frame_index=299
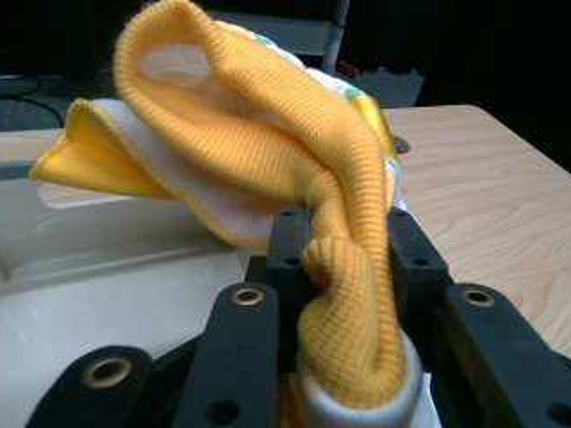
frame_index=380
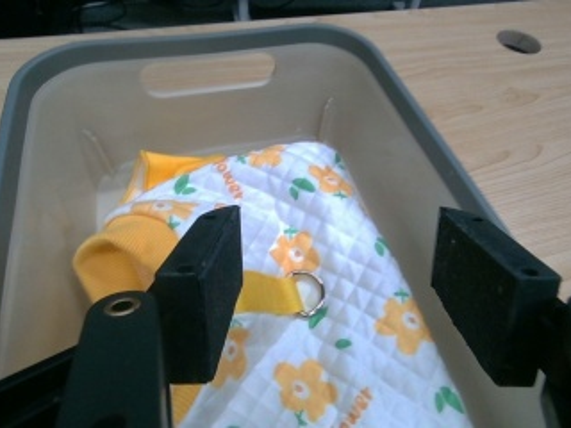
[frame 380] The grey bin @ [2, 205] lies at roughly 0.151 m from the camera.
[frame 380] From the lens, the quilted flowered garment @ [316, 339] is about 0.191 m away.
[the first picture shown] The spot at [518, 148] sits 0.572 m from the camera.
